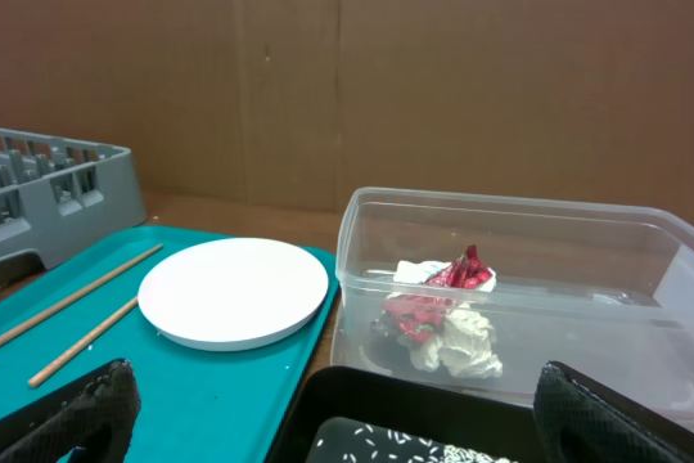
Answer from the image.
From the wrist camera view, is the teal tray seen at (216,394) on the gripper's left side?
yes

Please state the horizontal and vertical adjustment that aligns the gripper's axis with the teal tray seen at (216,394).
It's 3.6 in to the left and 6.9 in down.

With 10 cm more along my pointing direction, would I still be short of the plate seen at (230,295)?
yes

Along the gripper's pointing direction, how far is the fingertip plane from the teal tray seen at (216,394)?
Roughly 6.5 in.

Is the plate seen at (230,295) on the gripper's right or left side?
My answer: left.

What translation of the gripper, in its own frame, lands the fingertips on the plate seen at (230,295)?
The hand-frame displacement from the fingertips to the plate seen at (230,295) is 4.3 in to the left, 6.6 in down and 11.4 in forward.

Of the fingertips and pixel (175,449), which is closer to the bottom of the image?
Pixel (175,449) is nearer the bottom of the image than the fingertips.

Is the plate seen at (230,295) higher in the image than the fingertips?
Yes.

